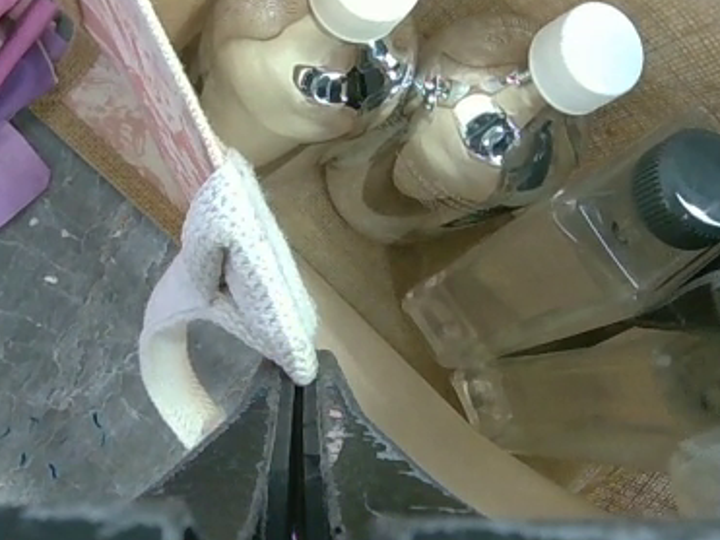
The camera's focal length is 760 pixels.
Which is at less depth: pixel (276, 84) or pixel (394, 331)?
Pixel (276, 84)

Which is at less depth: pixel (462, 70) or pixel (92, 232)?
Pixel (462, 70)

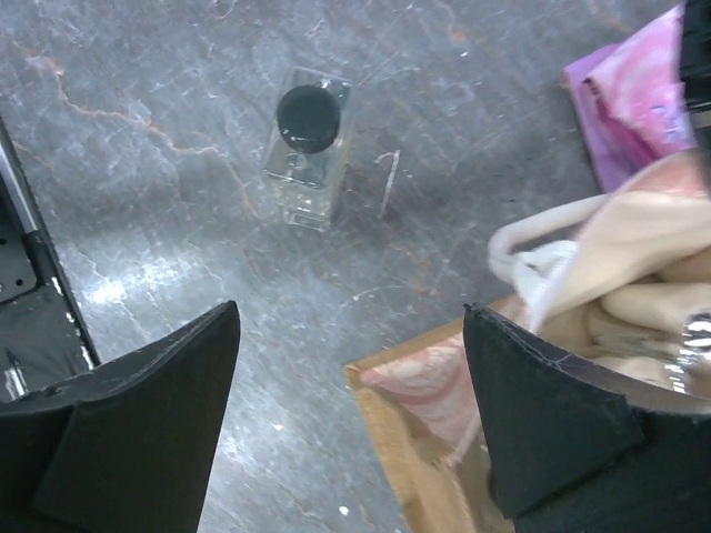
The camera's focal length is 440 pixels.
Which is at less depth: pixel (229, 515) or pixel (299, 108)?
Pixel (299, 108)

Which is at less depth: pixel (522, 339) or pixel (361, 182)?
Pixel (522, 339)

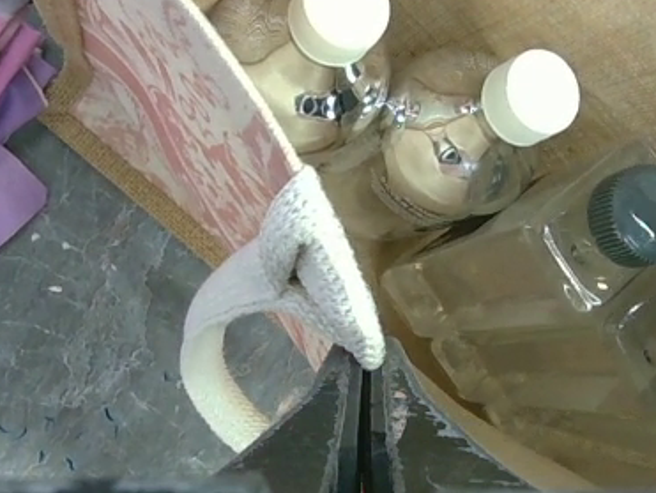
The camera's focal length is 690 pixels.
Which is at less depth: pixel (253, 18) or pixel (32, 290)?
Pixel (253, 18)

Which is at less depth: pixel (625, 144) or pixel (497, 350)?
Pixel (625, 144)

